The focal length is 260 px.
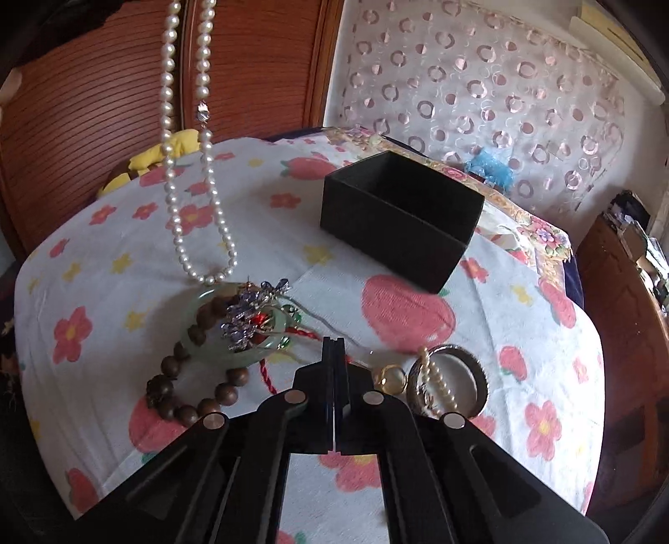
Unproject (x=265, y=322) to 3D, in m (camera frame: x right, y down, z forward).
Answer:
(-0.040, 0.024, 0.148)

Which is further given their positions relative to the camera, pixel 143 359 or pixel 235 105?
pixel 235 105

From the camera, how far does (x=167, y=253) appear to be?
198 millimetres

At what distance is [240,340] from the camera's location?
135 millimetres

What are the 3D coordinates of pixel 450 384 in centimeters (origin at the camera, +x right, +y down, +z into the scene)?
(8.1, 7.1, 15.4)

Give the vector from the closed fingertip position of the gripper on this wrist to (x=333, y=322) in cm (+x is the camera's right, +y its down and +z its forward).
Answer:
(-0.1, -0.8, 4.8)

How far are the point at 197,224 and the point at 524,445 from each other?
1.142 ft

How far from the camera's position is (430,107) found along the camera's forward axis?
4.985ft

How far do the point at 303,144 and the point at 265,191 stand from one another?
2.695 feet

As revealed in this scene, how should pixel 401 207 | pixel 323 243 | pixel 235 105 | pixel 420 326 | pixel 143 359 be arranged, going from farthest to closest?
pixel 235 105 → pixel 401 207 → pixel 323 243 → pixel 420 326 → pixel 143 359

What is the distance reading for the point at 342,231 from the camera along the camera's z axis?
0.751ft

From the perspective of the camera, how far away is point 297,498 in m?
0.099

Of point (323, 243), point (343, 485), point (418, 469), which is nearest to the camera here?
point (418, 469)

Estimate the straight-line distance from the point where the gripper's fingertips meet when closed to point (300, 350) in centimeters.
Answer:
3.9

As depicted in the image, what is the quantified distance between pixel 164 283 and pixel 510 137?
6.950 feet

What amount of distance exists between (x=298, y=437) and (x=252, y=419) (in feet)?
0.050

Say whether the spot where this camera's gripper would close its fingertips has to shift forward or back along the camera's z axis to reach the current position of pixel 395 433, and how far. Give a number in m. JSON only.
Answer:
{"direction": "back", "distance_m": 0.068}

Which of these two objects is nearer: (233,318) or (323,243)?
(233,318)

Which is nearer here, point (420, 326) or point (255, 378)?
point (255, 378)

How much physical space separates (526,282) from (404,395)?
0.218 metres

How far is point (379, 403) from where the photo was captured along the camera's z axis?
75 millimetres

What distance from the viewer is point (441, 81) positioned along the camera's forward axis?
1.335 metres

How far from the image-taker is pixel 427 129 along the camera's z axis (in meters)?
1.649

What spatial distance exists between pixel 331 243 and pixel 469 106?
194.8 centimetres

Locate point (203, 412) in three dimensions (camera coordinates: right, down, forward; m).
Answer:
(-0.070, 0.071, 0.114)

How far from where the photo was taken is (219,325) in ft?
0.523

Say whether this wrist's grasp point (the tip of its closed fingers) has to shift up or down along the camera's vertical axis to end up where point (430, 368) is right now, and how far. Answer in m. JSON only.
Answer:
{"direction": "down", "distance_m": 0.022}
